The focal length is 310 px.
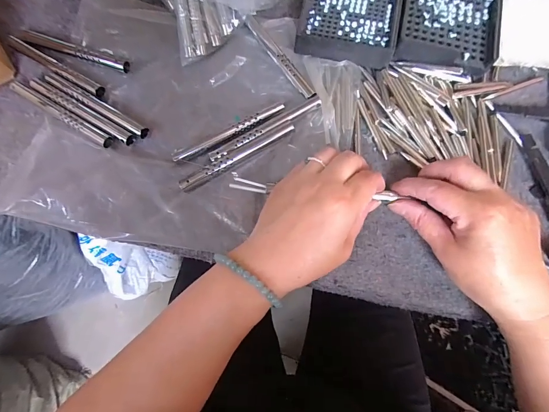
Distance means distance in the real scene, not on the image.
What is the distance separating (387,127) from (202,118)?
16.9cm

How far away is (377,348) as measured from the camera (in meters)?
0.48

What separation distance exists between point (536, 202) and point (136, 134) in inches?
14.11

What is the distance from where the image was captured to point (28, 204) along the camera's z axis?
242 millimetres

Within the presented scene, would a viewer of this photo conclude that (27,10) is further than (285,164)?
Yes

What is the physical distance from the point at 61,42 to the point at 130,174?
0.519 ft

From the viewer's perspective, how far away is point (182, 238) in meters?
0.27

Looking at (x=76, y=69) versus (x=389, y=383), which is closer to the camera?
(x=76, y=69)

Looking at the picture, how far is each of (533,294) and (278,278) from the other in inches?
6.62

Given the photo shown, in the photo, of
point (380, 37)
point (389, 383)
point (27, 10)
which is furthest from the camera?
point (389, 383)

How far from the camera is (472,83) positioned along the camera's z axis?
0.30 meters

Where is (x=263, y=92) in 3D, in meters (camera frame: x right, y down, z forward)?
(-0.011, -0.109, 0.301)

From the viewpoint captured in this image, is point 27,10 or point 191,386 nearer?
point 191,386

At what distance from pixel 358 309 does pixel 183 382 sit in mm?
361

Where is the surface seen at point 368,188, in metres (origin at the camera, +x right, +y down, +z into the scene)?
(0.067, -0.012, 0.223)

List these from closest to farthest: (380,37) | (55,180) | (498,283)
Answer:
(498,283) < (55,180) < (380,37)

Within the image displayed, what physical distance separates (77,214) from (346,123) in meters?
0.24

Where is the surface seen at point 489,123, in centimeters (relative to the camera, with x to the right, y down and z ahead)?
(19.7, -7.6, 28.7)

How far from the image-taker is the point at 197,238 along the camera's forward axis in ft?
0.88

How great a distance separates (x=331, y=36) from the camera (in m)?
0.29

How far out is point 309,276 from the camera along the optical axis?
0.22 meters

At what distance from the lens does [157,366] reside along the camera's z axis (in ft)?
0.71

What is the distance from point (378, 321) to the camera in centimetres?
50.1
